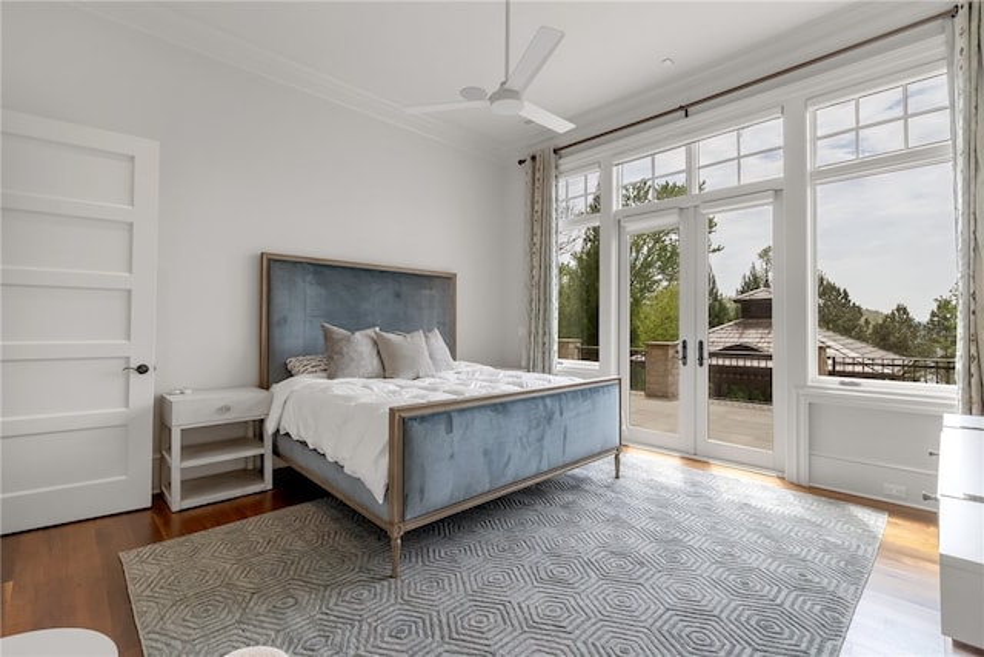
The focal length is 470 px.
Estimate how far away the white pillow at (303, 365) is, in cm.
360.2
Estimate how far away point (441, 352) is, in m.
4.082
